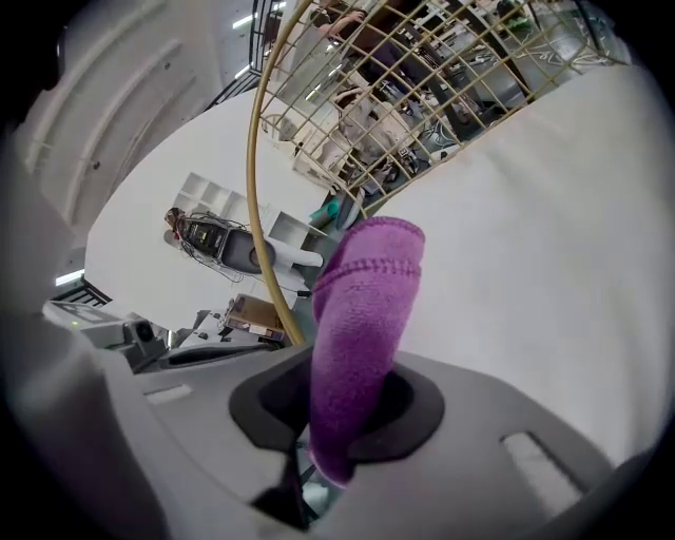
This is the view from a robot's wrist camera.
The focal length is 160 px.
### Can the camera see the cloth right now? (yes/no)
Yes.

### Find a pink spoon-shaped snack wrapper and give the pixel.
I can't see the pink spoon-shaped snack wrapper here.

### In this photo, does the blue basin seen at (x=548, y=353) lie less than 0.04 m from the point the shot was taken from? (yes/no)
I can't answer that: there isn't a blue basin in the photo.

